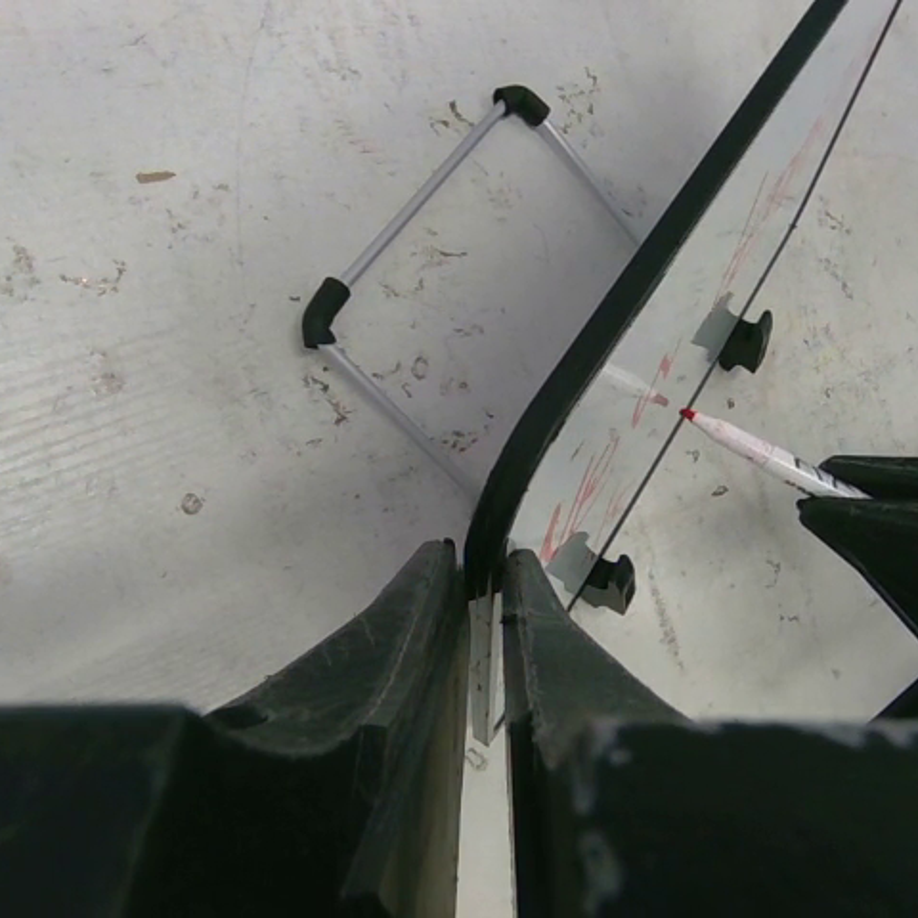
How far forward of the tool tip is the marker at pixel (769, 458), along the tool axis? Something like 10 centimetres.
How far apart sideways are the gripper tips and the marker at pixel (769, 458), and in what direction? Maybe 9 centimetres to the right.
